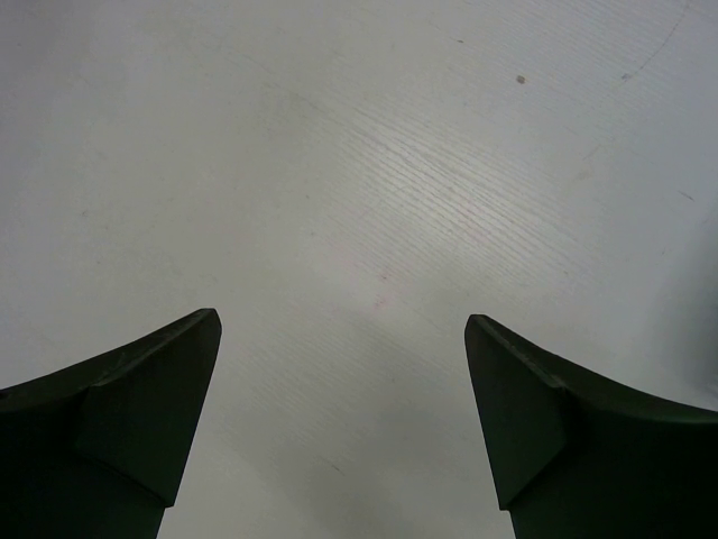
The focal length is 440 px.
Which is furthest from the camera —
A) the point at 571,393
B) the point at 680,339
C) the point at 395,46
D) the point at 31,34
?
the point at 31,34

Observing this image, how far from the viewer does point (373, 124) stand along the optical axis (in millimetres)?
349

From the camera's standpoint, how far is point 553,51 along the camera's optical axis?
0.332m

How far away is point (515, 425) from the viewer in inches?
4.05

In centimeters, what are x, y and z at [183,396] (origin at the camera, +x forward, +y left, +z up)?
(12.1, 4.9, -3.3)

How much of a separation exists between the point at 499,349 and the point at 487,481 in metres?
0.249

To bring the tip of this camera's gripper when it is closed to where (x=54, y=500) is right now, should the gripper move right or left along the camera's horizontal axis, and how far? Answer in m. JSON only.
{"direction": "left", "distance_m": 0.044}

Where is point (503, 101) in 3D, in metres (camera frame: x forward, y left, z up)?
(0.335, -0.110, 0.134)

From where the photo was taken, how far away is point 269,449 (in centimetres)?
34.3

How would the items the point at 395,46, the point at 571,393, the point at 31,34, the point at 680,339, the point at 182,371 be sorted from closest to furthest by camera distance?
the point at 571,393 < the point at 182,371 < the point at 680,339 < the point at 395,46 < the point at 31,34

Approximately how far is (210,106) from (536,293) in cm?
30.5

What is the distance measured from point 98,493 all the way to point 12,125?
0.452 metres

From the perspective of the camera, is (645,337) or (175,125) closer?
(645,337)

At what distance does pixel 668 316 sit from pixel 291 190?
0.965ft

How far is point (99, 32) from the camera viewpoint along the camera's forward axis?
1.284 feet

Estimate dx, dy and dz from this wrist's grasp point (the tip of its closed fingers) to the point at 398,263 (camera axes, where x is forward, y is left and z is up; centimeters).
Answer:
(18.9, -3.7, 2.6)

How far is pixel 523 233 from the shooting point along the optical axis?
1.070ft

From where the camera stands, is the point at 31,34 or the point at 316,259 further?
the point at 31,34

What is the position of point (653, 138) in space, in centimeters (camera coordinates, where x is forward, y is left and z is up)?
(31.7, -21.5, 10.0)

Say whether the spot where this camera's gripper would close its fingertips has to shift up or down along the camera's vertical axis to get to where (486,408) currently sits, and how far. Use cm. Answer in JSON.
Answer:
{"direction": "down", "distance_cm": 2.1}

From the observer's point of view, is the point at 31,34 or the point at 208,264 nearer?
the point at 208,264

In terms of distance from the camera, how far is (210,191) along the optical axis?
364mm

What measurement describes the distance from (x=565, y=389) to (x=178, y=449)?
0.323 feet

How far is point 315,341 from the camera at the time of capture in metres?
0.343

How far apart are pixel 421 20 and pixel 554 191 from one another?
0.566 feet

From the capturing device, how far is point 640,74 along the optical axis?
32.2 cm

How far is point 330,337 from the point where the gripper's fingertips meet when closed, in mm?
196
